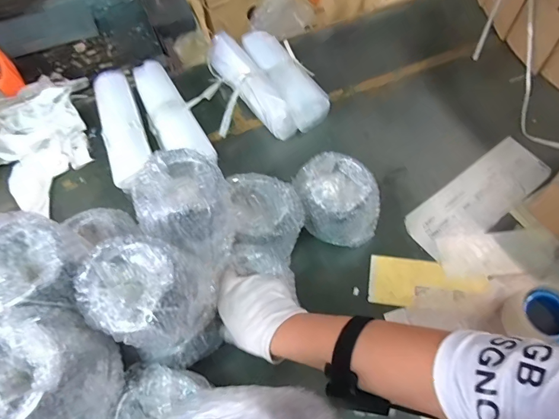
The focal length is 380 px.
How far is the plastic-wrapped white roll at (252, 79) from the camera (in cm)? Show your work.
Edges: (215, 35), (295, 133)
Actual span ~ 24.4 cm
Span in pixels = sqrt((295 - 215)**2 + (133 - 35)**2) = 127 px
Distance from the camera = focal length * actual span / span in pixels = 380 * 24.4 / 127 = 73.0 cm
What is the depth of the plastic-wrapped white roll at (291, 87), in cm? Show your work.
Edges: (255, 30), (317, 124)
Actual span ~ 22.5 cm
Span in pixels = sqrt((317 - 255)**2 + (124 - 30)**2) = 113 px
Distance from the camera = focal length * actual span / span in pixels = 380 * 22.5 / 113 = 75.7 cm
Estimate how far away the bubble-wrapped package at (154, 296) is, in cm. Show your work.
Edges: (86, 258), (205, 328)
Actual span ~ 15.6 cm
Span in pixels = sqrt((205 - 86)**2 + (328 - 258)**2) = 138 px
Distance from the camera = focal length * actual span / span in pixels = 380 * 15.6 / 138 = 43.0 cm
